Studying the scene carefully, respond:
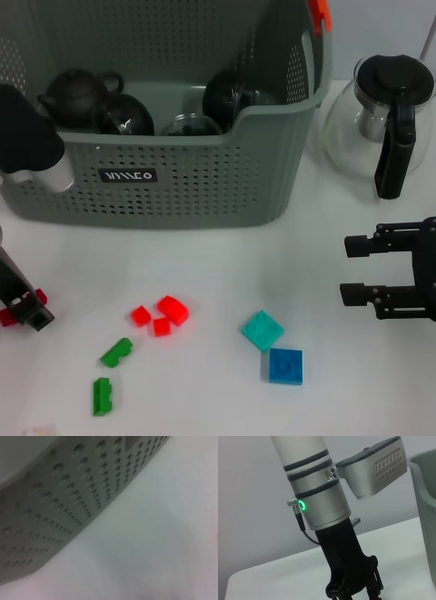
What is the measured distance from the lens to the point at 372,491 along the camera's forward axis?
0.40m

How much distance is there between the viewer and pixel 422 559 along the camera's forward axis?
61.7 cm

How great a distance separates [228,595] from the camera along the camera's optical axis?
687 mm

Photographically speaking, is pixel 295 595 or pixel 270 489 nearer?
pixel 295 595

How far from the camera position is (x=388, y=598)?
1.746 ft

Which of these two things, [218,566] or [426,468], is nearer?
[426,468]

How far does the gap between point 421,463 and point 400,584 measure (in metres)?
0.19

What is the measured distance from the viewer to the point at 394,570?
608mm

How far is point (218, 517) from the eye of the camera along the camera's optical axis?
787 millimetres

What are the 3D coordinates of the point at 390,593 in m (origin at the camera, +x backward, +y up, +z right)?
(-0.545, -0.114, 0.096)

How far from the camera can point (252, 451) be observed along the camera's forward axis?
765mm

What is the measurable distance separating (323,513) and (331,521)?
13mm

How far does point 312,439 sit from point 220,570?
51.4 centimetres

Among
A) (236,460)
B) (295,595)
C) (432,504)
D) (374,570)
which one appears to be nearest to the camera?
(432,504)

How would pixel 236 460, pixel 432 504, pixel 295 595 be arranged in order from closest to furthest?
pixel 432 504
pixel 295 595
pixel 236 460

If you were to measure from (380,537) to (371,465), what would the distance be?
1.258 ft

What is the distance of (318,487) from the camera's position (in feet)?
1.34

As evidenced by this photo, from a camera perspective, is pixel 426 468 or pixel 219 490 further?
pixel 219 490

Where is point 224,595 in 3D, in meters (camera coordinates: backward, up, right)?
(-0.831, -0.173, -0.231)

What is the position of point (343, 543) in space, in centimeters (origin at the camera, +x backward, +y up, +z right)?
(-43.7, -3.1, 2.0)

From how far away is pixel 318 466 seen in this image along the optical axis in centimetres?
40.4

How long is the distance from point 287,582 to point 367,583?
245mm

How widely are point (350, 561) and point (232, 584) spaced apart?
0.36 metres
